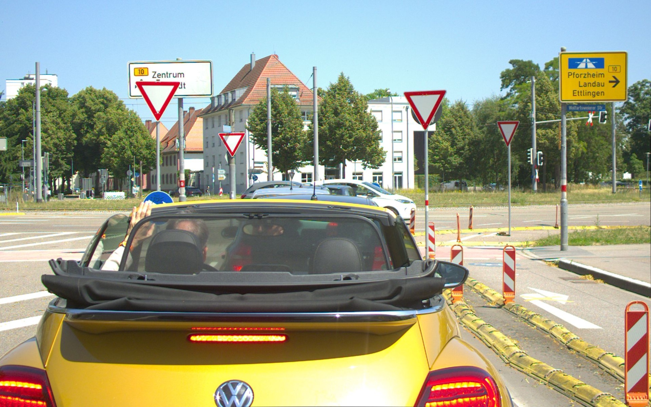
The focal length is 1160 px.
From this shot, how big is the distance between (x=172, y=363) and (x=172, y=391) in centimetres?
11

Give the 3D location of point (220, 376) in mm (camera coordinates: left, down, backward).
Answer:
(300, 513, -3393)

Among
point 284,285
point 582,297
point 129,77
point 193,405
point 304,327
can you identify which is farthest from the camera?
point 129,77

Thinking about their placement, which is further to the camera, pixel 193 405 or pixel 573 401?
pixel 573 401

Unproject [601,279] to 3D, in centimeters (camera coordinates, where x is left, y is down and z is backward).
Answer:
(-457, 130, -1910)

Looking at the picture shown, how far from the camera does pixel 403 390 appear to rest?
3.43 meters

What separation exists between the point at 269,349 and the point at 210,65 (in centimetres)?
2246

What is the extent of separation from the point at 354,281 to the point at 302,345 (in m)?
1.28

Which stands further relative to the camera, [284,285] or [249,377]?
[284,285]

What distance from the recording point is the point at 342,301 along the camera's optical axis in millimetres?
3805

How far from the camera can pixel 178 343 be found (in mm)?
3309

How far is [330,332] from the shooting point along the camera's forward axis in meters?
3.55

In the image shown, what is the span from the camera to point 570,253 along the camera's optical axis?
25.0 meters

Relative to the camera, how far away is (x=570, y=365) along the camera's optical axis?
9928 mm

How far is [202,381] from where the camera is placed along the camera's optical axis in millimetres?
3411

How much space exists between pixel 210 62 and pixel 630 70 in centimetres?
922

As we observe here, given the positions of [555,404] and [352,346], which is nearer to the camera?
[352,346]

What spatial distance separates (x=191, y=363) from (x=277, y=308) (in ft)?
1.10

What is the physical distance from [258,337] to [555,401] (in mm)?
5331

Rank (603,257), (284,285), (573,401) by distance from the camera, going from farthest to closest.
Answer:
(603,257), (573,401), (284,285)

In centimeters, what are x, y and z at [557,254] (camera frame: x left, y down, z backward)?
(-506, 117, -2504)

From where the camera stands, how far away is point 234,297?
3.76m

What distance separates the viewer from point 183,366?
3.40m
